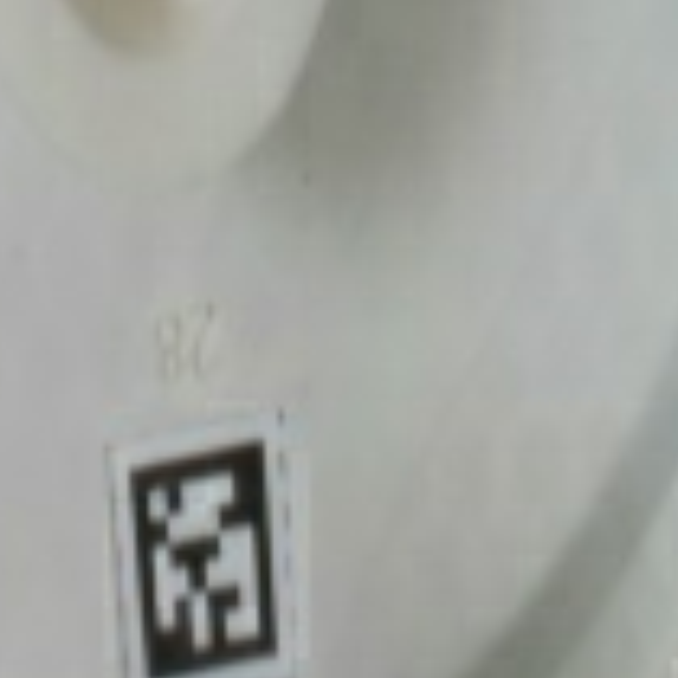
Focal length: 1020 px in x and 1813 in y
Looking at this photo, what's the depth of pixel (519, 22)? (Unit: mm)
145mm
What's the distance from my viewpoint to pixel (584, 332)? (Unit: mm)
156mm
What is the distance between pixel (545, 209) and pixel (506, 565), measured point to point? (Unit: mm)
32mm
